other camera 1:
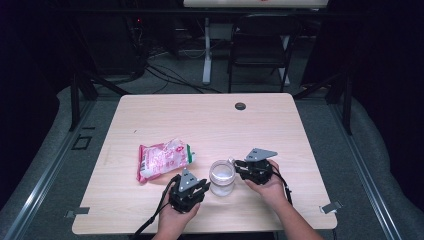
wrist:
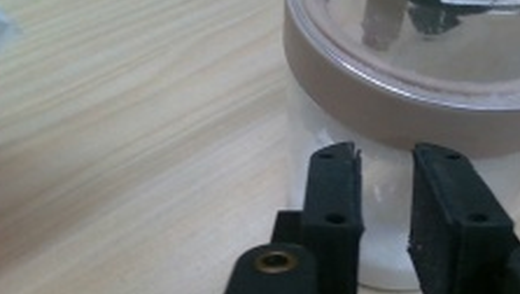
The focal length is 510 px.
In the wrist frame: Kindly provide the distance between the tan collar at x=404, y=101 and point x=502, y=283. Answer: approx. 4.5 cm
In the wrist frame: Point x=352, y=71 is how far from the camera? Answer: approx. 11.1 cm
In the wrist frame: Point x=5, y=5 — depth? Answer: approx. 28.1 cm
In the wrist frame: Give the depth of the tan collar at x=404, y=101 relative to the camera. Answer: approx. 10.5 cm
